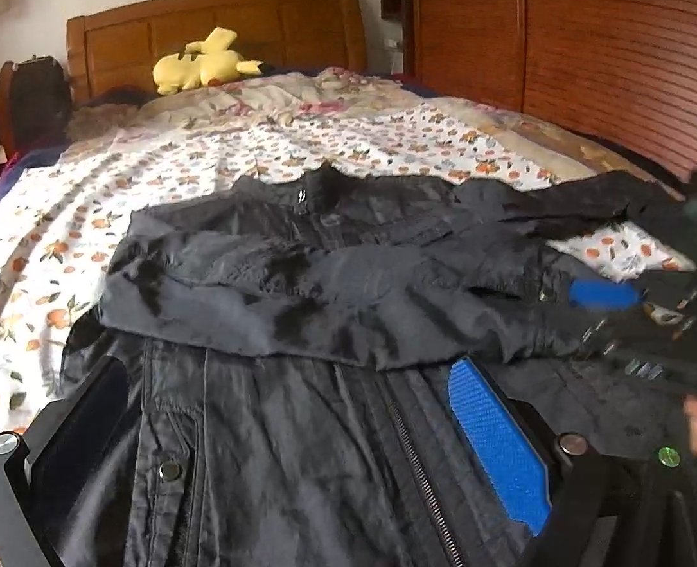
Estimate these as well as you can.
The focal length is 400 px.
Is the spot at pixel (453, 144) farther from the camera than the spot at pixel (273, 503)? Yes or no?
yes
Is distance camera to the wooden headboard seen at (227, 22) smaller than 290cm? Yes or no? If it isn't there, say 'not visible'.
yes
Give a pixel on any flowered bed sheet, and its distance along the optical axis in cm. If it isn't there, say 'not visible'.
(47, 227), 50.1cm
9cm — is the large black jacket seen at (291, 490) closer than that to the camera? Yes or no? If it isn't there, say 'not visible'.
no
